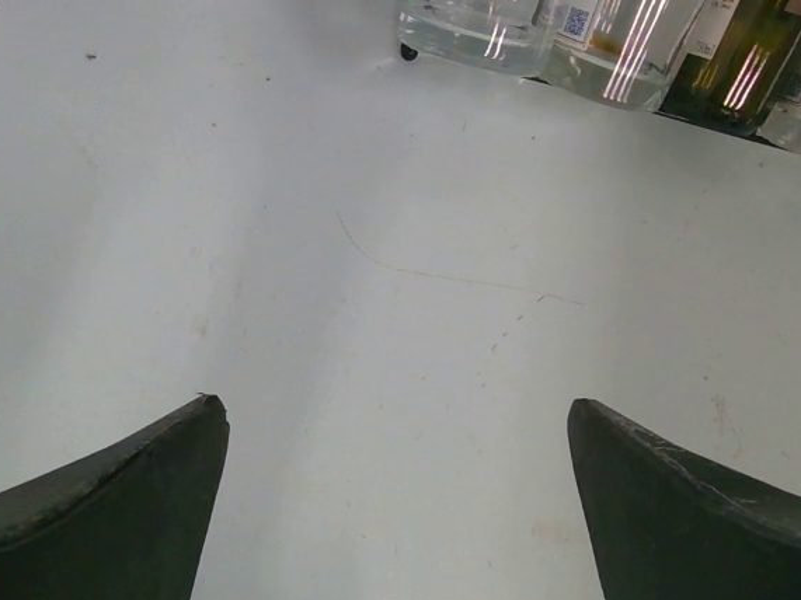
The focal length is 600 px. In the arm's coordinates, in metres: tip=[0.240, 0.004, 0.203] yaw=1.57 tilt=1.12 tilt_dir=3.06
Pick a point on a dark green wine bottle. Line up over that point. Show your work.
Dark green wine bottle: pixel (749, 31)
Where the gripper would land: (335, 449)
Offset right in the picture: about 0.240 m
Offset up in the picture: about 0.247 m
Picture right, in the arm's axes = (cos(yaw), sin(yaw)) = (cos(1.57), sin(1.57)) = (0.001, 1.000)
Picture up, in the arm's axes = (-sin(yaw), cos(yaw)) = (-1.000, 0.001)
Move = offset right * picture right + offset up * picture up = 0.240 * (0.001, 1.000) + 0.247 * (-1.000, 0.001) = (-0.247, 0.240) m
Goal = tip + move = (0.240, 0.004) + (-0.247, 0.240) = (-0.007, 0.244) m
Distance to move = sqrt((-0.247)^2 + 0.240^2) = 0.344 m
Lined up before moving (within 0.02 m)? 0.344 >= 0.02, so no
